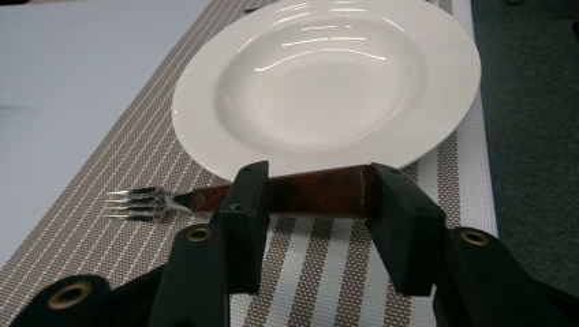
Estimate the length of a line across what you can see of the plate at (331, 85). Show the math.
Real size ≈ 20.8 cm
Edge pixels: (173, 96), (480, 73)
Apparent size = √((480 - 173)² + (96 - 73)²) = 308 px
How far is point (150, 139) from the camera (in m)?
0.255
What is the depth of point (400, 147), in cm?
16.1
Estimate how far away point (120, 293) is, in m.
0.063
